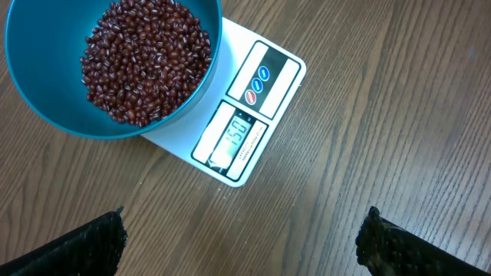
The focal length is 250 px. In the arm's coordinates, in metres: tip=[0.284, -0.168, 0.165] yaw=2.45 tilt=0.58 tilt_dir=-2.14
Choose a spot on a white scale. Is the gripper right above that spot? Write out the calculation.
White scale: at (217, 137)
Spot straight below the gripper: (257, 189)
Offset right in the image ≈ -0.041 m
Offset up in the image ≈ 0.053 m
Image right, in the arm's axes = (cos(yaw), sin(yaw)) = (cos(2.45), sin(2.45)) = (-0.770, 0.638)
Image up, in the arm's axes = (-sin(yaw), cos(yaw)) = (-0.638, -0.770)
Move = offset right × image right + offset up × image up = -0.041 × (-0.770, 0.638) + 0.053 × (-0.638, -0.770) = (-0.002, -0.067) m
Target = tip + move = (0.284, -0.168) + (-0.002, -0.067) = (0.282, -0.235) m
Distance to move = √((-0.002)² + (-0.067)²) = 0.067 m
Lined up (within 0.02 m)? 0.067 ≥ 0.02, so no
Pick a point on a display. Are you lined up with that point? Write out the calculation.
Display: at (239, 126)
Spot straight below the gripper: (257, 189)
Offset right in the image ≈ -0.019 m
Offset up in the image ≈ 0.064 m
Image right, in the arm's axes = (cos(yaw), sin(yaw)) = (cos(2.45), sin(2.45)) = (-0.770, 0.638)
Image up, in the arm's axes = (-sin(yaw), cos(yaw)) = (-0.638, -0.770)
Move = offset right × image right + offset up × image up = -0.019 × (-0.770, 0.638) + 0.064 × (-0.638, -0.770) = (-0.026, -0.061) m
Target = tip + move = (0.284, -0.168) + (-0.026, -0.061) = (0.258, -0.229) m
Distance to move = √((-0.026)² + (-0.061)²) = 0.066 m
Lined up (within 0.02 m)? 0.066 ≥ 0.02, so no
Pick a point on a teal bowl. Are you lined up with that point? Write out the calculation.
Teal bowl: at (50, 25)
Spot straight below the gripper: (257, 189)
Offset right in the image ≈ -0.178 m
Offset up in the image ≈ 0.142 m
Image right, in the arm's axes = (cos(yaw), sin(yaw)) = (cos(2.45), sin(2.45)) = (-0.770, 0.638)
Image up, in the arm's axes = (-sin(yaw), cos(yaw)) = (-0.638, -0.770)
Move = offset right × image right + offset up × image up = -0.178 × (-0.770, 0.638) + 0.142 × (-0.638, -0.770) = (0.046, -0.223) m
Target = tip + move = (0.284, -0.168) + (0.046, -0.223) = (0.330, -0.391) m
Distance to move = √(0.046² + (-0.223)²) = 0.228 m
Lined up (within 0.02 m)? 0.228 ≥ 0.02, so no
